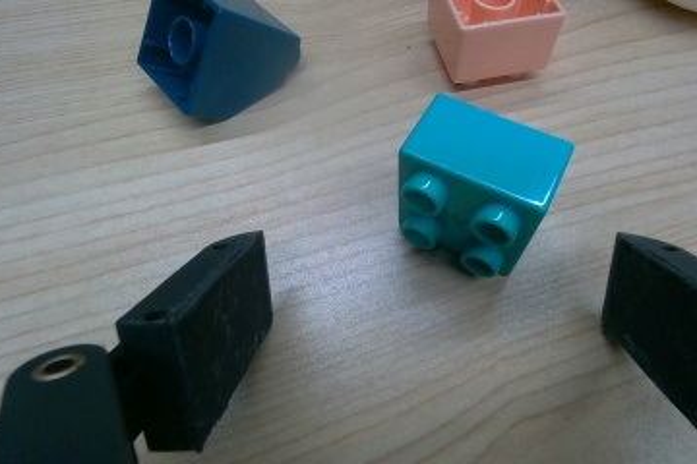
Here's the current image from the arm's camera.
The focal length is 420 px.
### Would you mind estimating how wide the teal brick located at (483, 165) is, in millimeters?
31 mm

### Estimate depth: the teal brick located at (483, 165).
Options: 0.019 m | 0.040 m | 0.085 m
0.085 m

